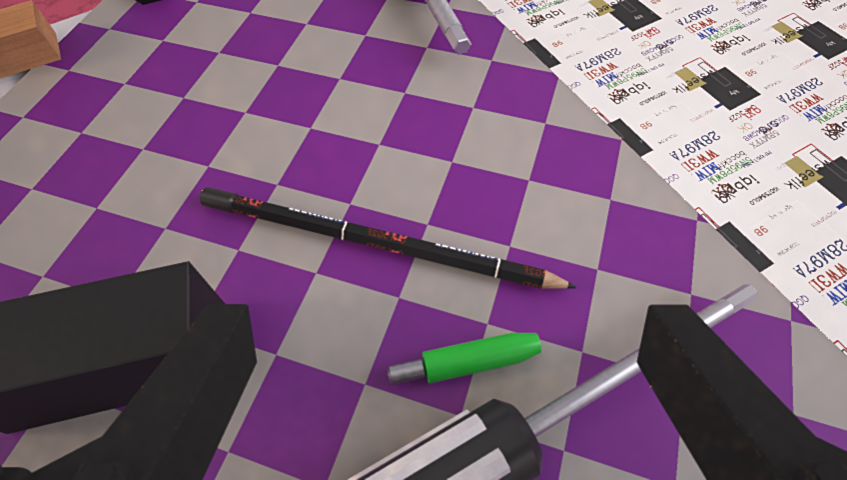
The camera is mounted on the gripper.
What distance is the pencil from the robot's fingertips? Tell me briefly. Roughly 5.9cm.
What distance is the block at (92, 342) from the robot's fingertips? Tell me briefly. Roughly 9.0cm.
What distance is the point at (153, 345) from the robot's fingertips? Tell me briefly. Roughly 7.4cm.
